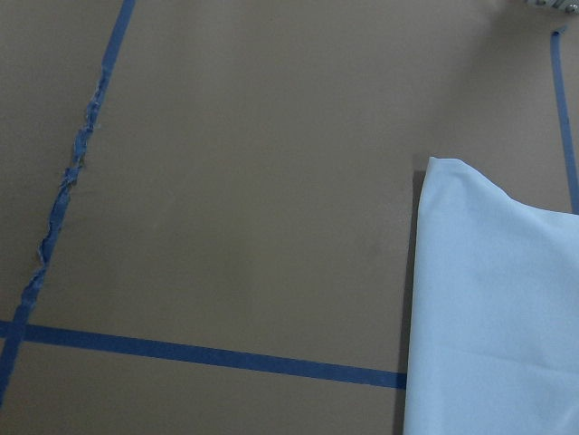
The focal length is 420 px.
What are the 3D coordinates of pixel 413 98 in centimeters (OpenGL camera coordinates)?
(10.7, 10.5, -36.3)

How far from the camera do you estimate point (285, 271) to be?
29.5 cm

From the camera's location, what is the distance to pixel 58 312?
266mm

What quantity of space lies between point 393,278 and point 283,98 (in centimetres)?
16.8

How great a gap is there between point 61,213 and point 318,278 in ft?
0.598

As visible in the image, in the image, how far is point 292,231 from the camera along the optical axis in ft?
1.004

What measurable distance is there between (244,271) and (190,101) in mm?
143

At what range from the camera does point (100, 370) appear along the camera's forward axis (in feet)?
0.847

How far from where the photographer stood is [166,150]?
0.314 m

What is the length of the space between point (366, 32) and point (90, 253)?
29.7 centimetres

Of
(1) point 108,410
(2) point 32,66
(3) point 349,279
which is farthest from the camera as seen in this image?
(2) point 32,66

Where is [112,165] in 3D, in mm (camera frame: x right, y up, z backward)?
(-128, 39, -304)

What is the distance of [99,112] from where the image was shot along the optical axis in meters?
0.317

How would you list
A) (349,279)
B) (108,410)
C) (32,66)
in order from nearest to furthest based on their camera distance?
(108,410)
(349,279)
(32,66)

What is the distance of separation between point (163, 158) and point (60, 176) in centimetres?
7.1

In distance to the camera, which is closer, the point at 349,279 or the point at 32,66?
the point at 349,279

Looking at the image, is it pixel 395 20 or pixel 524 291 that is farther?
pixel 395 20

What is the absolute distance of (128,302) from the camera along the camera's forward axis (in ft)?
0.898

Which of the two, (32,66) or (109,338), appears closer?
(109,338)

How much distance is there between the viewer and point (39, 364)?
0.254 m

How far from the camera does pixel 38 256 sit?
276mm

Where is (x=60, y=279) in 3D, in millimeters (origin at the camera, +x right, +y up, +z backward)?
(-149, -39, -273)

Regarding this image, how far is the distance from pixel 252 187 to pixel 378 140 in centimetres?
11.2
